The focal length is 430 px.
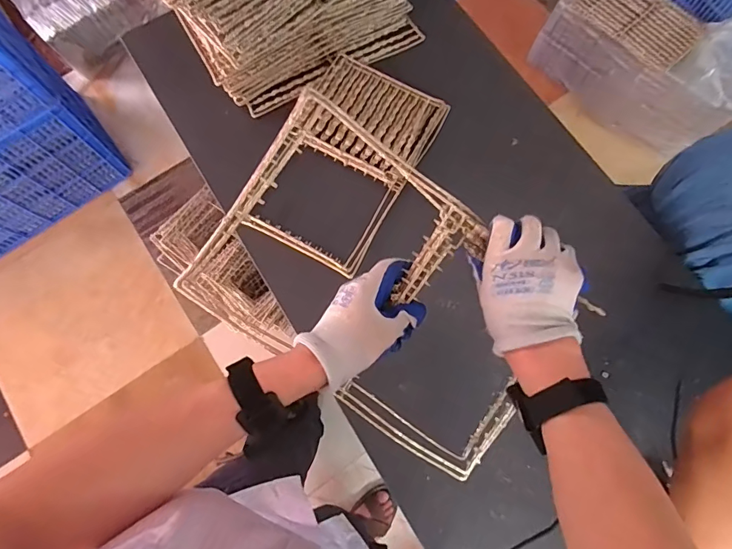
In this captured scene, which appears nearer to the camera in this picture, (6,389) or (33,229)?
(6,389)

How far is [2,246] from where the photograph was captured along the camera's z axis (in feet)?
4.682

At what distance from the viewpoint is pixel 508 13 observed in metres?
1.603

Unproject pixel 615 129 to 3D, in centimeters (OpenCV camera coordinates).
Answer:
(87.0, -50.3, 150.2)

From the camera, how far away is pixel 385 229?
2.326 ft

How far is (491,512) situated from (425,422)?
0.520 feet

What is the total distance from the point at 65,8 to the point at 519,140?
165.1cm

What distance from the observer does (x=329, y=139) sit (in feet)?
2.421

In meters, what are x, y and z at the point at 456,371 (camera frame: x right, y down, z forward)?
(0.142, 0.153, 0.678)

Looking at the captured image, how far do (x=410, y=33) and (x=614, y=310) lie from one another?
62.0 cm

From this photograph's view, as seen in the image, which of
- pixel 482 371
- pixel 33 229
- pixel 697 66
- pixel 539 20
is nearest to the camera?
pixel 482 371

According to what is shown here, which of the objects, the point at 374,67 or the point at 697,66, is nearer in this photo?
the point at 374,67

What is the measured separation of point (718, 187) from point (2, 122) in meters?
1.606

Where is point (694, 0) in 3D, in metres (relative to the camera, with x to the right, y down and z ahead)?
(1.111, -0.928, 1.460)

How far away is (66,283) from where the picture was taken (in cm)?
143.1

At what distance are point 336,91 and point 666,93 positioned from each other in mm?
1162

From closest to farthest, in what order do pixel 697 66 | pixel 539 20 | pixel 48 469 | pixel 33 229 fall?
pixel 48 469 → pixel 697 66 → pixel 33 229 → pixel 539 20

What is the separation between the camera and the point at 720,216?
2.216 ft

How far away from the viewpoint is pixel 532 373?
15.00 inches

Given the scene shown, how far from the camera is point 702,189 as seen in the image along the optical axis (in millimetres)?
707

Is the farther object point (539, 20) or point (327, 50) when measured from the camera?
point (539, 20)

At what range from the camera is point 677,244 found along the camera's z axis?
0.753 m

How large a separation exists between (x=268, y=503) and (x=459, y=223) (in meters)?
0.391
